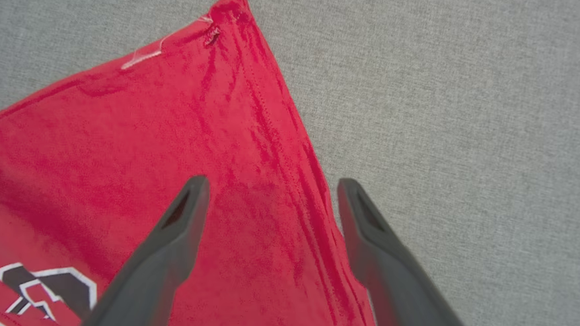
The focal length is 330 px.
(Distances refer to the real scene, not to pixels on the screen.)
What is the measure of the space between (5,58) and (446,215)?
0.987 ft

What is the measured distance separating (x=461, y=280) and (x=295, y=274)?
100 millimetres

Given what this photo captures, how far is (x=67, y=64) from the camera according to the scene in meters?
0.195

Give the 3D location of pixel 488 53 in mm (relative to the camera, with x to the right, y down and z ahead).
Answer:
(127, -71, 215)

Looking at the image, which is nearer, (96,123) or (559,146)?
(96,123)

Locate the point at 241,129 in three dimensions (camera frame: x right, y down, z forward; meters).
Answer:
(-0.030, -0.020, 0.197)

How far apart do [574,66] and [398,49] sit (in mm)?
118

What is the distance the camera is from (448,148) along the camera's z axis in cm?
20.7

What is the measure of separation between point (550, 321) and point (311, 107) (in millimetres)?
197

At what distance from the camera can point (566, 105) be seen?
217 millimetres

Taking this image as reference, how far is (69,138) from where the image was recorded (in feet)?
0.630

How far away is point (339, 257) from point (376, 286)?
0.116 meters

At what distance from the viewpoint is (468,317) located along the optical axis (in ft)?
0.666

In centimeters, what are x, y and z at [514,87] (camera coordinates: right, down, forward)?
(14.2, -4.8, 21.4)

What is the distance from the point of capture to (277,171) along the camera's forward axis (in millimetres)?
196

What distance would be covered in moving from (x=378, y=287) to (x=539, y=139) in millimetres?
196

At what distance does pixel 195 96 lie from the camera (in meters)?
0.197

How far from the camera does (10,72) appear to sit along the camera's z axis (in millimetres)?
193

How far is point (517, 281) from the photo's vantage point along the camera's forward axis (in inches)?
8.11

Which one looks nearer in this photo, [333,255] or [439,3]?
[333,255]
